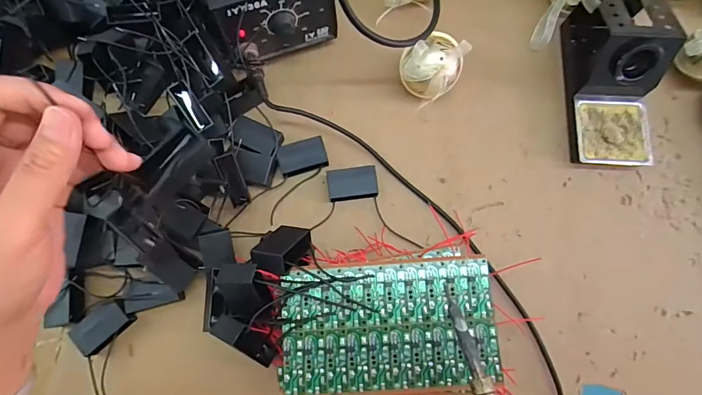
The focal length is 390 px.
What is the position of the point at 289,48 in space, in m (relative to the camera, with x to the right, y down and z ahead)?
(-0.065, -0.156, 0.416)

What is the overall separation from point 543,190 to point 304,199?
239mm

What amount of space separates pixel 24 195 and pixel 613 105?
1.574 ft

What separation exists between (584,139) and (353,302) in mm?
281

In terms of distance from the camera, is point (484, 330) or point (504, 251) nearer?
point (484, 330)

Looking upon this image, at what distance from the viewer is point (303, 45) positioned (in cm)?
41.8

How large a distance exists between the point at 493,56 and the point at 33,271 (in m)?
0.42

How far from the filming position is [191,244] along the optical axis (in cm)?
34.0

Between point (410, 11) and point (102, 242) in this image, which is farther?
point (410, 11)

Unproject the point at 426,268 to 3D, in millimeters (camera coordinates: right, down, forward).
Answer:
(58, 54, 303)

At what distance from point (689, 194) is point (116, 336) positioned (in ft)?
1.85

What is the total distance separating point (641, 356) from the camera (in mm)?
359

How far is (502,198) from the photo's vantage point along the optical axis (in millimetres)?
398

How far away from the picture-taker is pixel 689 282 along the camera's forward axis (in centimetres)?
37.4

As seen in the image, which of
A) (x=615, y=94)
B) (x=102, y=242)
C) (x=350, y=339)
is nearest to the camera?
(x=350, y=339)

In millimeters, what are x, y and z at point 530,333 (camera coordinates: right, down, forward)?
(164, 124, 361)

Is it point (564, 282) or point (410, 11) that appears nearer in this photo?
point (564, 282)

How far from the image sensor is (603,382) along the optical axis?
0.35 meters

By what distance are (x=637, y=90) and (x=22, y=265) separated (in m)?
0.51

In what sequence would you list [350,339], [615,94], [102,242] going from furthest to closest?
[615,94] > [102,242] > [350,339]

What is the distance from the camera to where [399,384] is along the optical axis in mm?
283

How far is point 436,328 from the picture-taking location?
11.50 inches

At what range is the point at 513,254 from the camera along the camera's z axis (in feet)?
1.25
